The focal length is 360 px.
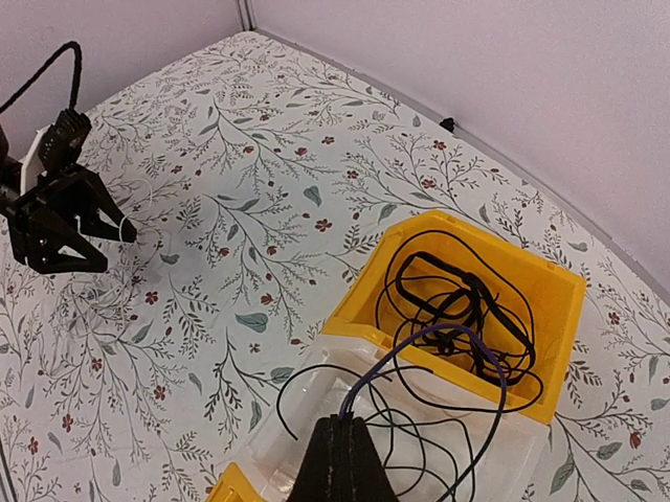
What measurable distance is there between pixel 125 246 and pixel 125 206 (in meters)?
0.072

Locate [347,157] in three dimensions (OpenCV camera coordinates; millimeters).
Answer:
(13, -114, 436)

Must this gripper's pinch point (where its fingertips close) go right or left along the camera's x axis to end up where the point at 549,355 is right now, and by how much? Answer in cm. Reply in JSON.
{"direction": "right", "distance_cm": 15.1}

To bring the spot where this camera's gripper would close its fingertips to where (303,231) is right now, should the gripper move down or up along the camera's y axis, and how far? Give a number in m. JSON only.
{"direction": "up", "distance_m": 0.070}

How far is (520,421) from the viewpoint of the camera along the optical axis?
18.3 centimetres

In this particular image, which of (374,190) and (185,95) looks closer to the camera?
(374,190)

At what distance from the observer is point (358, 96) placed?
1.688ft

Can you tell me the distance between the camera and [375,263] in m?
0.305

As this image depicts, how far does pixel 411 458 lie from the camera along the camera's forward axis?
9.46 inches

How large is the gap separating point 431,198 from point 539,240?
0.131 metres

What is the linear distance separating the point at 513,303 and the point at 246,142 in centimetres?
38.9

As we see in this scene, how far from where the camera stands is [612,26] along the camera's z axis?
0.222 metres

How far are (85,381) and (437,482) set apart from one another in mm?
347

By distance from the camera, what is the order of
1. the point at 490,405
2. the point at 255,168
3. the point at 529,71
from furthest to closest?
the point at 255,168 → the point at 529,71 → the point at 490,405

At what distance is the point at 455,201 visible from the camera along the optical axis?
384mm

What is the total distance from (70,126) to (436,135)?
0.419 metres

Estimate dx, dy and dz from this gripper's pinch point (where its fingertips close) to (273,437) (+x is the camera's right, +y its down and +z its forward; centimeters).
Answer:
(-4.5, 7.8, 12.7)

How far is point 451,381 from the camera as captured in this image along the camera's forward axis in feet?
0.664

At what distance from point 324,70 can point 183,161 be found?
0.963ft

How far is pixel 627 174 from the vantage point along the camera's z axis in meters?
0.298

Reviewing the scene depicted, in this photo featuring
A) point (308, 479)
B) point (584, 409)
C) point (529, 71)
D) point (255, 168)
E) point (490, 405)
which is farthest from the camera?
point (255, 168)

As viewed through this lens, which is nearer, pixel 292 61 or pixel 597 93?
pixel 597 93

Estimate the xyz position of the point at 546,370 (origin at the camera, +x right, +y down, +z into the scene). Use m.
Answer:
(0.146, 0.085, 0.208)

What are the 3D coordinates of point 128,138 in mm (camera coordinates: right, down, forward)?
(-355, -188, 518)

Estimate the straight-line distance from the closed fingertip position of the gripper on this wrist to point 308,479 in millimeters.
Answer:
32

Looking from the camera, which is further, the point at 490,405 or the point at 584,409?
the point at 584,409

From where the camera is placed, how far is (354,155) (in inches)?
17.19
